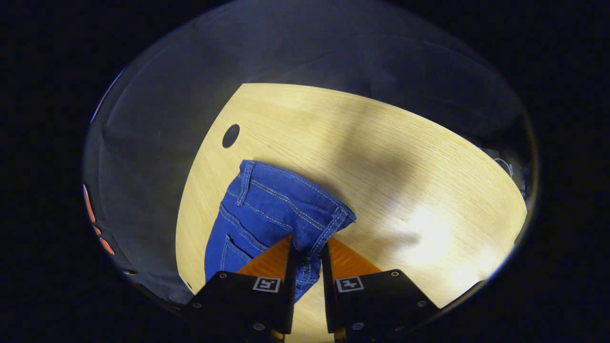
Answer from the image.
Looking through the camera, the spot at (323, 128) is about 179 mm away.
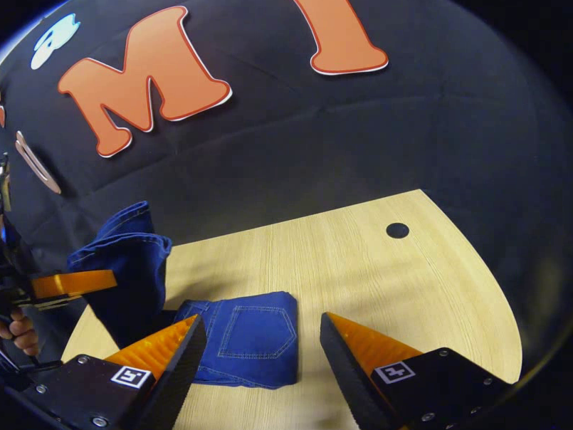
Looking through the camera, the spot at (240, 113) is about 386 mm away.
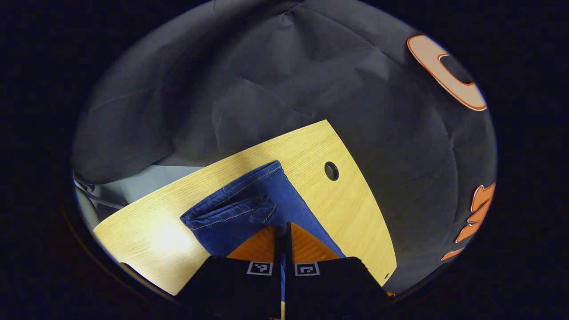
Looking through the camera, the spot at (292, 256) is about 76 mm away.
